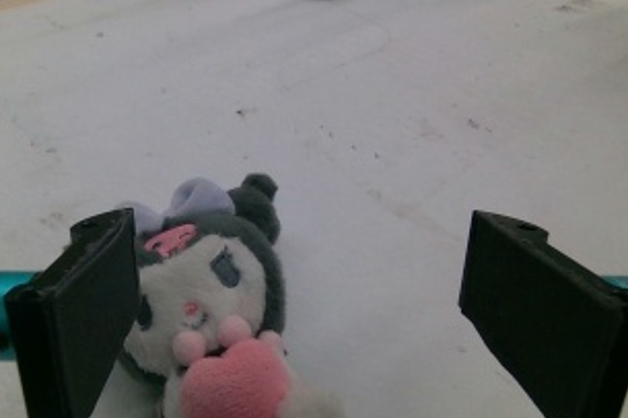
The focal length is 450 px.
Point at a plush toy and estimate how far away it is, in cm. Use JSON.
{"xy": [246, 414], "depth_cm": 10.9}
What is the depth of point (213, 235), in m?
0.14
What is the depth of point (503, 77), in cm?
31.6
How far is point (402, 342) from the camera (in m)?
0.18
